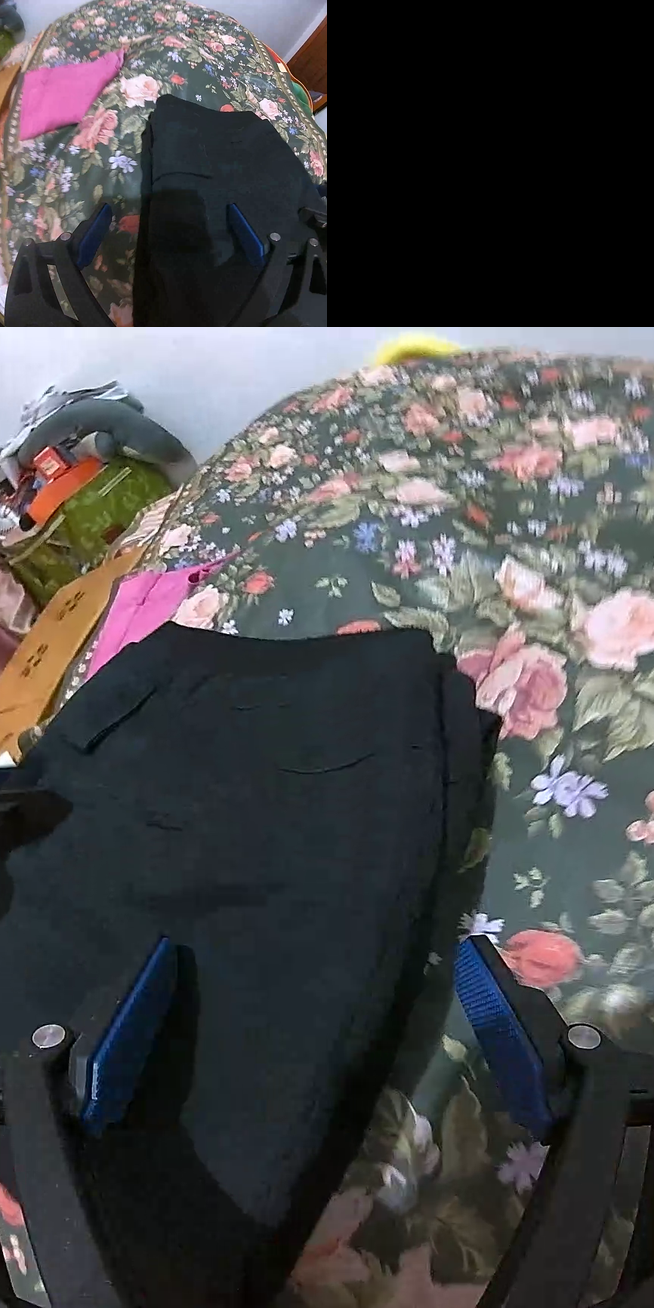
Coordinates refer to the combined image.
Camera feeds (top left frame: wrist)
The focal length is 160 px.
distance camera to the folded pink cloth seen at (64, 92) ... 231 millimeters
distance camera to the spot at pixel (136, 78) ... 185 millimeters
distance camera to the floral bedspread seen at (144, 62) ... 195 millimeters
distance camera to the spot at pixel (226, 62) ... 298 millimeters
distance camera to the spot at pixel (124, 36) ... 320 millimeters
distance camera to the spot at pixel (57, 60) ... 248 millimeters
